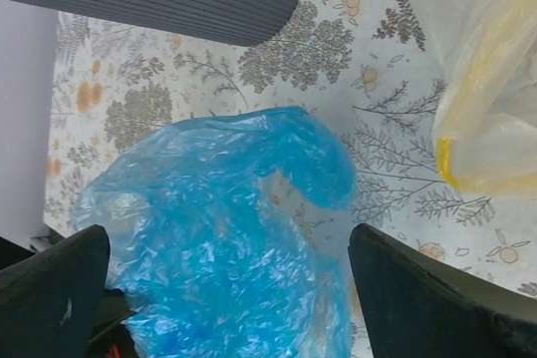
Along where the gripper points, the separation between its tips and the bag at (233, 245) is 4.6 cm.
